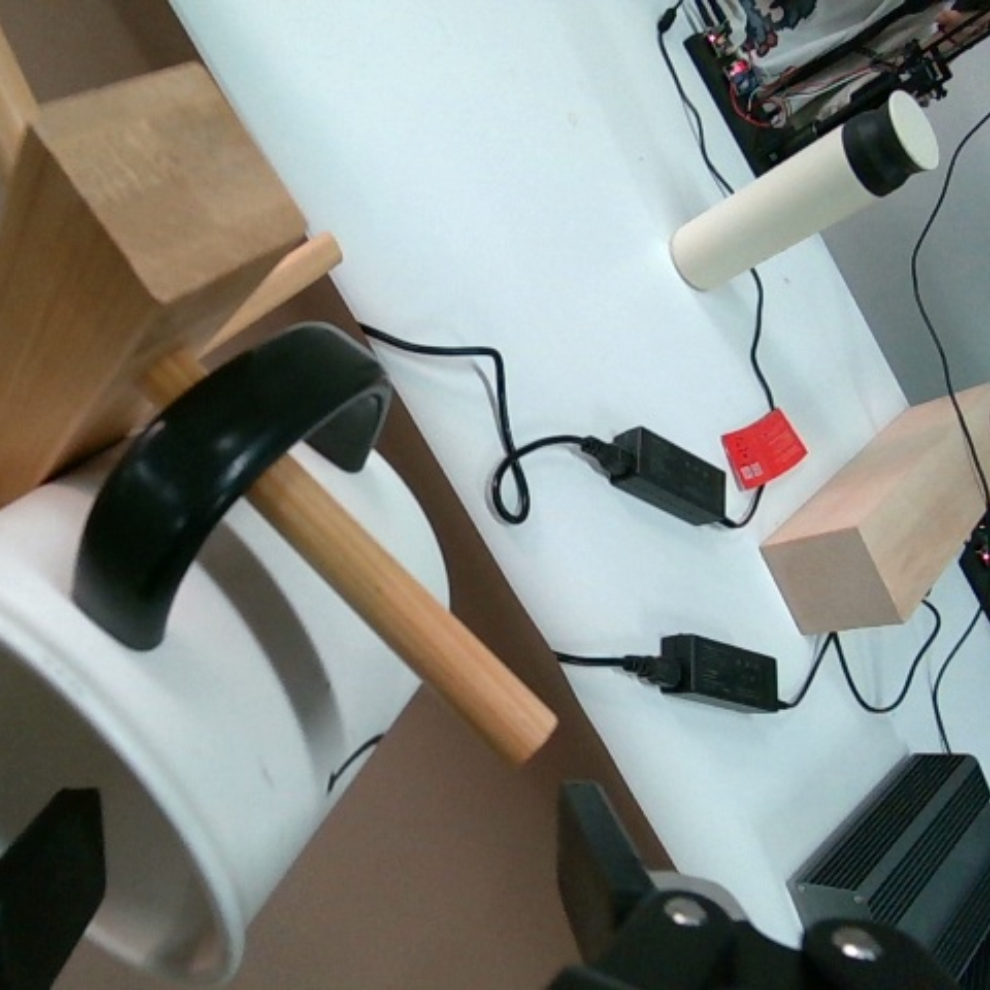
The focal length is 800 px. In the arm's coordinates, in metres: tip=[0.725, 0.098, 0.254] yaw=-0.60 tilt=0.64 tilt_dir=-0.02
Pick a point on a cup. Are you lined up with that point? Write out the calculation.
Cup: at (161, 702)
Where the gripper would land if lowered vertically: (74, 754)
Offset right in the picture ≈ -0.047 m (measured parallel to the ground, though from here the point appears right of the landing spot)
Offset up in the picture ≈ 0.021 m
Picture right, in the arm's axes = (cos(yaw), sin(yaw)) = (cos(-0.60), sin(-0.60)) = (0.825, -0.565)
Picture up, in the arm's axes = (-sin(yaw), cos(yaw)) = (0.565, 0.825)
Move = offset right × picture right + offset up × picture up = -0.047 × (0.825, -0.565) + 0.021 × (0.565, 0.825) = (-0.027, 0.044) m
New position = tip + move = (0.725, 0.098) + (-0.027, 0.044) = (0.698, 0.142) m
Distance to move = √((-0.027)² + 0.044²) = 0.052 m
Lined up (within 0.02 m)? 0.052 ≥ 0.02, so no
